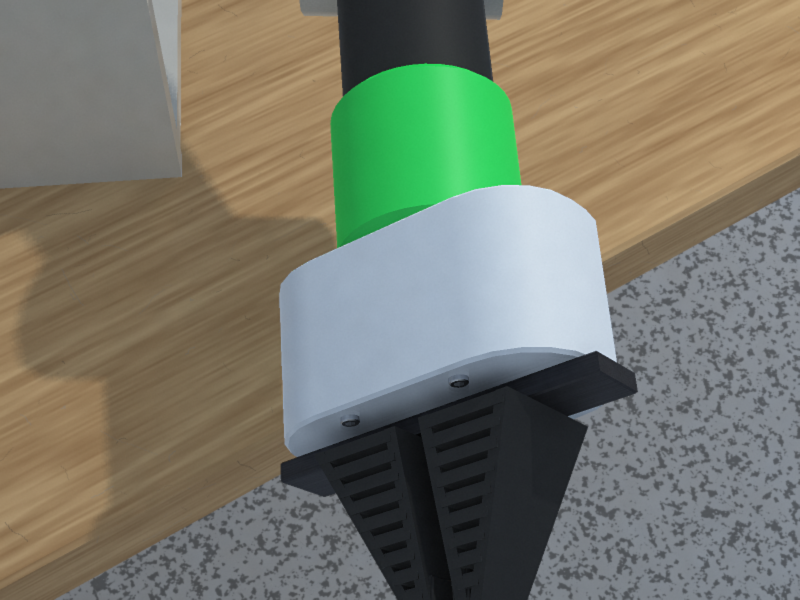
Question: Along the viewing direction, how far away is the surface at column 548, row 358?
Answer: The distance between the camera and the surface at column 548, row 358 comes out to 34 cm.

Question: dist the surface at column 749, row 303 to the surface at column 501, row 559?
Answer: The Euclidean distance from the surface at column 749, row 303 to the surface at column 501, row 559 measures 120 cm.

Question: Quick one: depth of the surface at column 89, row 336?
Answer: The estimated depth of the surface at column 89, row 336 from the camera is 52 cm.

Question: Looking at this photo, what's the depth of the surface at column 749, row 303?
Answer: Measured from the camera, the surface at column 749, row 303 is 149 cm away.

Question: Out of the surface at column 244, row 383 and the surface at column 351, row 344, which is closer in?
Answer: Between the surface at column 244, row 383 and the surface at column 351, row 344, the lens is nearest to the surface at column 351, row 344.

